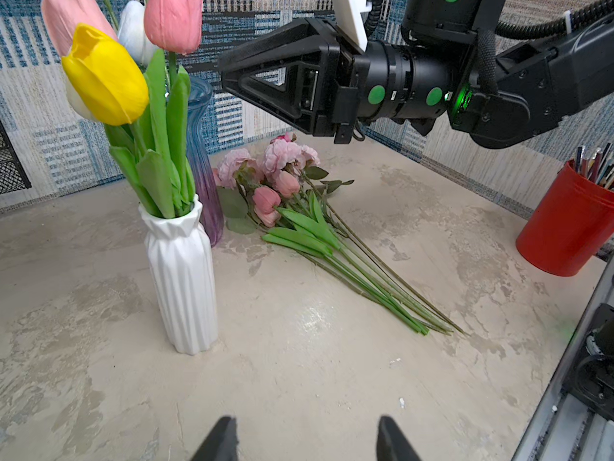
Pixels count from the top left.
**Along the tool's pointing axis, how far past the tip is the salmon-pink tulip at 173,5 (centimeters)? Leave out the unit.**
17.9

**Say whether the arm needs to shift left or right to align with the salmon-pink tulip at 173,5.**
left

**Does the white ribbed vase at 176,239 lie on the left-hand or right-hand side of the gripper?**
left

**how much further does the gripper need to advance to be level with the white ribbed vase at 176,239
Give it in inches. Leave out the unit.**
7.8

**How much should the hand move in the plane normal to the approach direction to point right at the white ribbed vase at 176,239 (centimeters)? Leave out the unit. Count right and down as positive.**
(-11.7, 3.6)

